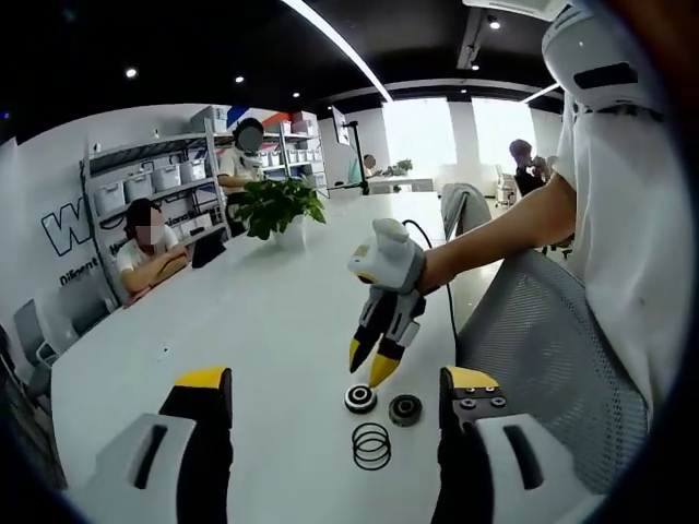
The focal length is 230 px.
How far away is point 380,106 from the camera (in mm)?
4691

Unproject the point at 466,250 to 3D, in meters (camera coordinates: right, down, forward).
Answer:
(0.165, -0.019, 0.279)

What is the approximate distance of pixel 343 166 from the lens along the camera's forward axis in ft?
17.740

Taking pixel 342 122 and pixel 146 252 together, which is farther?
pixel 342 122

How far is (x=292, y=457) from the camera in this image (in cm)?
20.4

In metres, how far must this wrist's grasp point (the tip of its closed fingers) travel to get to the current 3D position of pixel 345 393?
0.196

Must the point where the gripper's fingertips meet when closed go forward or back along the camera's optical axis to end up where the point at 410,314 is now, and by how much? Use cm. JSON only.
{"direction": "forward", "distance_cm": 14.4}

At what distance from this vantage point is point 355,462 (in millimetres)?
194

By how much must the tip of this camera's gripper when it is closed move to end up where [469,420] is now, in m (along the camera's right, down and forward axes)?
(0.041, -0.003, -0.056)

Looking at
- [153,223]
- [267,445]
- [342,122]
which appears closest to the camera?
[267,445]

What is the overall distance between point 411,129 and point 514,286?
18.673 ft

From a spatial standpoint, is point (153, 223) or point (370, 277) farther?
point (153, 223)

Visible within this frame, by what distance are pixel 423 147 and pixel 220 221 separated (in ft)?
15.240

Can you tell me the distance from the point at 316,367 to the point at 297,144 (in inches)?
189.23

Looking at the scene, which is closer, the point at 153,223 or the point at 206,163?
the point at 153,223

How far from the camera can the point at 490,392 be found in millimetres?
73

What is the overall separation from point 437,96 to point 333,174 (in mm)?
3355

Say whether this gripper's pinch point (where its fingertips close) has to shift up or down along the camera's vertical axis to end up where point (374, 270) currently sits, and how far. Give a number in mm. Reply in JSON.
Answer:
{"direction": "up", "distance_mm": 53}

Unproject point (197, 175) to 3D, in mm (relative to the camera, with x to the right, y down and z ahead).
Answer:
(-1555, -949, 1963)

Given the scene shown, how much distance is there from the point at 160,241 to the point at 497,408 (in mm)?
1381

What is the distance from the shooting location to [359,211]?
1.371 meters

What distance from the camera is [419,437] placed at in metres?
0.210

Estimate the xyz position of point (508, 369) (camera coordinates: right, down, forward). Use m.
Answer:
(0.200, 0.128, 0.207)

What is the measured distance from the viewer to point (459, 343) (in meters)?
0.347

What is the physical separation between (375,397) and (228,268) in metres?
0.776

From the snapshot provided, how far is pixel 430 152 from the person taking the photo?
476.7cm

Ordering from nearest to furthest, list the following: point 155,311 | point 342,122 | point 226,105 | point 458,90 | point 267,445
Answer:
point 267,445, point 155,311, point 342,122, point 226,105, point 458,90
